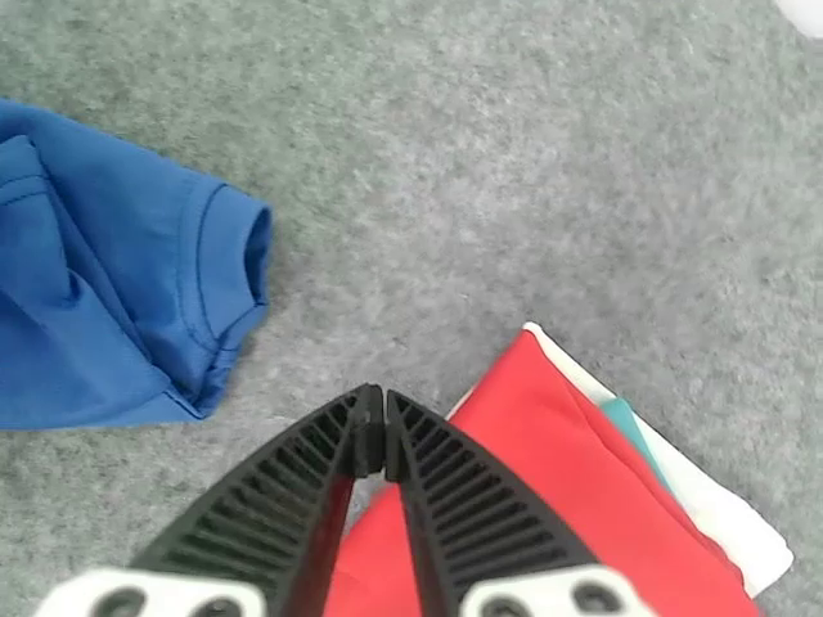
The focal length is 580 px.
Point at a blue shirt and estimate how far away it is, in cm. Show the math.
Pixel: (133, 253)
Endpoints: (135, 145), (135, 424)
Size in pixels = 424 - 145 = 279 px
Actual size ≈ 10.2 cm
Distance = focal length × actual size / size in pixels = 580 × 10.2 / 279 = 21.2 cm
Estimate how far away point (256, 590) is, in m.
0.07
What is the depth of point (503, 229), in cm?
25.8
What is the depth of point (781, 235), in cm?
28.9
